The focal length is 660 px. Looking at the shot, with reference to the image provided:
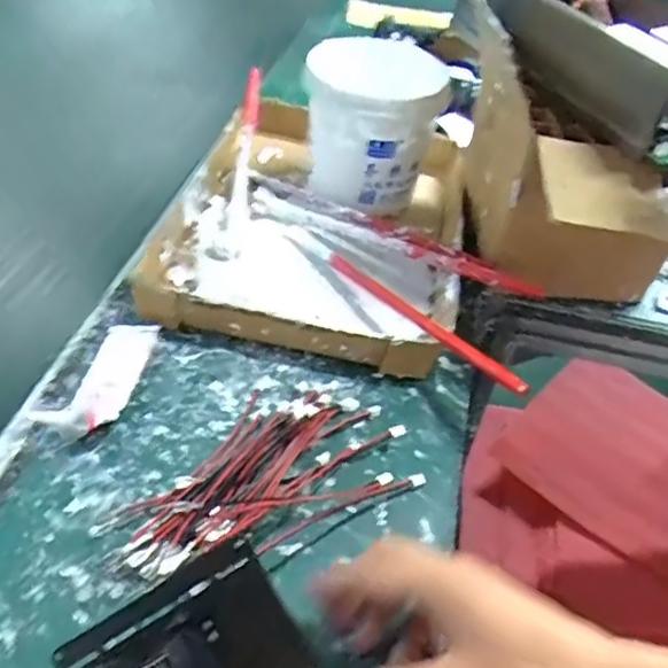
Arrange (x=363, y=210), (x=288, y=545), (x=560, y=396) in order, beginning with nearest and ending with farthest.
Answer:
1. (x=288, y=545)
2. (x=363, y=210)
3. (x=560, y=396)

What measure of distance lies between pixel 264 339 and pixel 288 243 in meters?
0.12

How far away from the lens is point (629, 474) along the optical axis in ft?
3.23

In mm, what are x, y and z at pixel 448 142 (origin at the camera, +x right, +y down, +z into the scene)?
(121, -203, 699)

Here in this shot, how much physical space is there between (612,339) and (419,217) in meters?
0.21

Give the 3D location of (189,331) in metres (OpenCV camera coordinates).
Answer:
(-0.107, -0.002, 0.491)

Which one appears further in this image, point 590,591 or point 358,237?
point 590,591

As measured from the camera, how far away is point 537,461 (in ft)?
3.31

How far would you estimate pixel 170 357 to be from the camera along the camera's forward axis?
47.3 centimetres

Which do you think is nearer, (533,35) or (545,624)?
(545,624)

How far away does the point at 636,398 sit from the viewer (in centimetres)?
101.2

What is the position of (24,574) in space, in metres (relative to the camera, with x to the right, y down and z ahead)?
(-0.166, 0.129, 0.353)

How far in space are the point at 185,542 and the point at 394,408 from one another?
0.550 feet

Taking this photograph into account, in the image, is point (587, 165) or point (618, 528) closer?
point (587, 165)

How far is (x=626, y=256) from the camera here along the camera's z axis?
0.46 m

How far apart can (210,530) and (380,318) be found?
0.21 metres

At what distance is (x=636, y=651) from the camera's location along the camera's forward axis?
0.28m

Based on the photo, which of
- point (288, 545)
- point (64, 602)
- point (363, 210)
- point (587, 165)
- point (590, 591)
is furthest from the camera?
point (590, 591)

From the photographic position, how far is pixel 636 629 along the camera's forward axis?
843 mm

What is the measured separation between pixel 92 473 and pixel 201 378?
3.87 inches

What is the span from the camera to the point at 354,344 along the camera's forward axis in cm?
46.8

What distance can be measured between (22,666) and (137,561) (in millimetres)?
70

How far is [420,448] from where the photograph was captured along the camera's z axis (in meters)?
0.44
